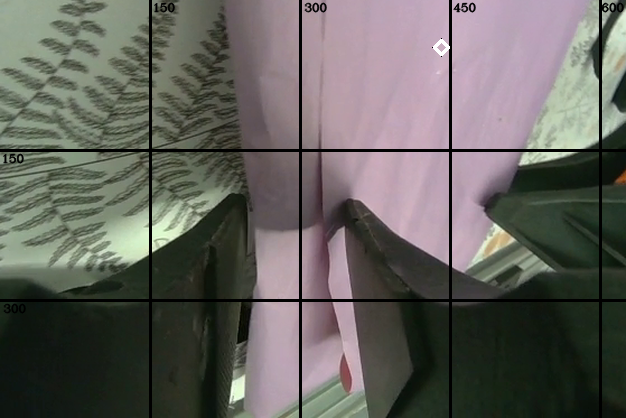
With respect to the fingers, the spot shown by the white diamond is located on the right.
